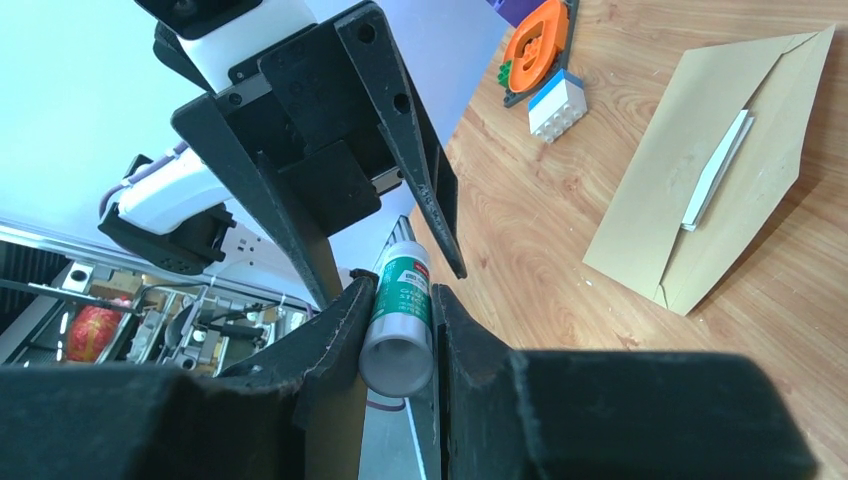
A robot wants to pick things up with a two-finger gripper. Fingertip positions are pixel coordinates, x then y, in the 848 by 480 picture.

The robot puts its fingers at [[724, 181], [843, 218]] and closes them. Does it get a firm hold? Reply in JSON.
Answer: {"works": true}

